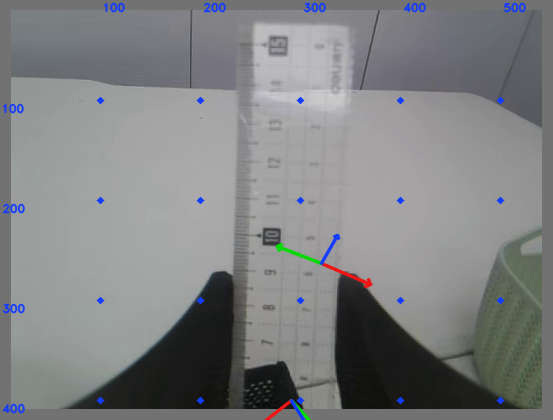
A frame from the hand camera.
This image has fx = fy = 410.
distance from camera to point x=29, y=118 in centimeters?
54.4 centimetres or so.

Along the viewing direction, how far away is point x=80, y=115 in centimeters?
Roughly 56.9 centimetres from the viewpoint.

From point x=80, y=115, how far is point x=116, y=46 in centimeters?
Best guess: 26.3 centimetres.

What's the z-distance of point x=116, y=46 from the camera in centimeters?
It's 77.0 centimetres away.

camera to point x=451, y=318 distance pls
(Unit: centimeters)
About 33.2 centimetres.

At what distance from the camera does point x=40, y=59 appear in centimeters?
Depth: 74.3 centimetres.

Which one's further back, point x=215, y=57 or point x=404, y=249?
Point x=215, y=57 is further.

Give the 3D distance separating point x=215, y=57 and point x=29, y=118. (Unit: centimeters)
It comes to 39.2 centimetres.

